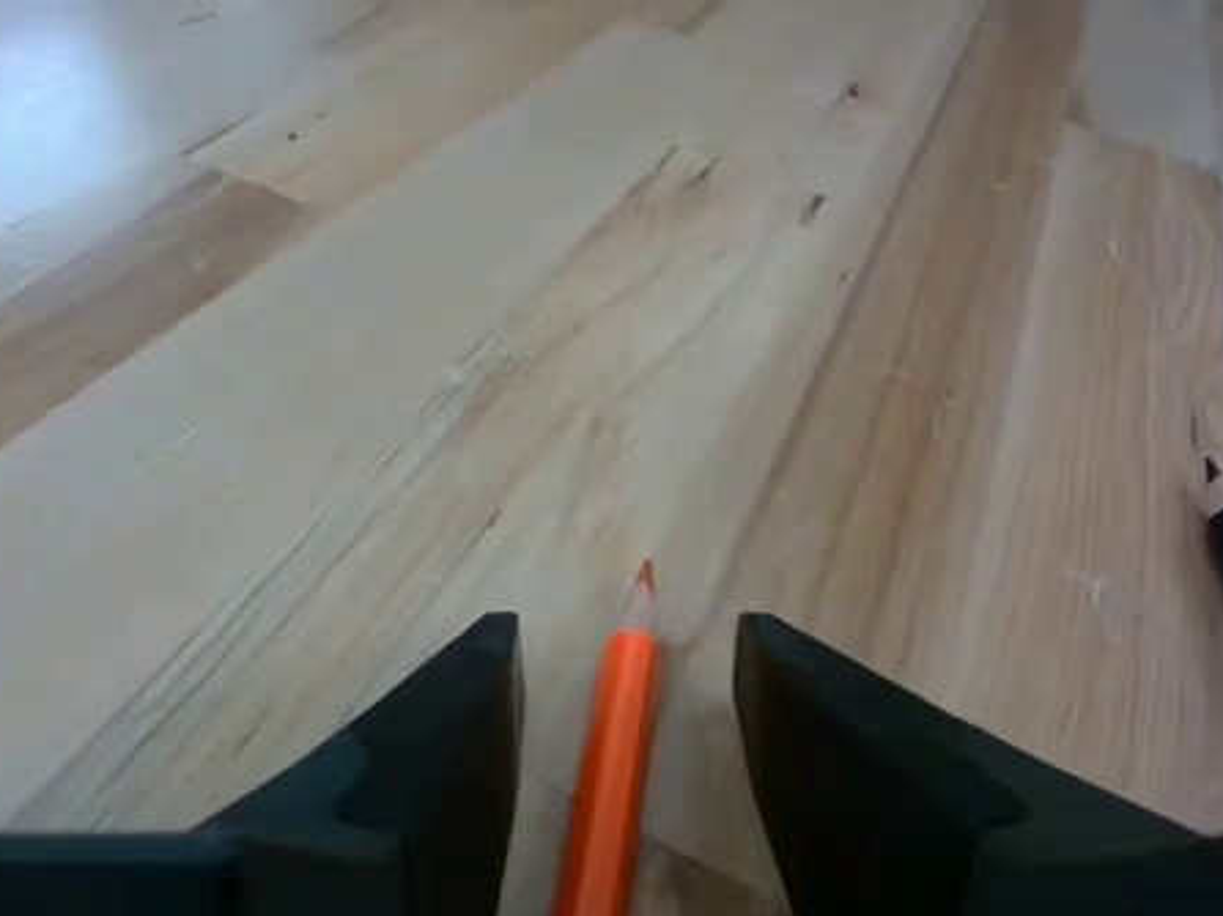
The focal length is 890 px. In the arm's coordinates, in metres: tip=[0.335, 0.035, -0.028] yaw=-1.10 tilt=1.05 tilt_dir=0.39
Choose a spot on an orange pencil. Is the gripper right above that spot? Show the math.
Orange pencil: pixel (607, 782)
Where the gripper would land: (617, 664)
Gap right in the picture ≈ -0.002 m
Gap up in the picture ≈ -0.015 m
Picture right, in the arm's axes = (cos(yaw), sin(yaw)) = (cos(-1.10), sin(-1.10)) = (0.454, -0.891)
Picture up, in the arm's axes = (-sin(yaw), cos(yaw)) = (0.891, 0.454)
Move = gap right × picture right + gap up × picture up = -0.002 × (0.454, -0.891) + (-0.015) × (0.891, 0.454) = (-0.014, -0.005) m
Target = tip + move = (0.335, 0.035) + (-0.014, -0.005) = (0.321, 0.030) m
Length of the move = √((-0.014)² + (-0.005)²) = 0.015 m
Lined up (within 0.02 m)? 0.015 < 0.02, so yes
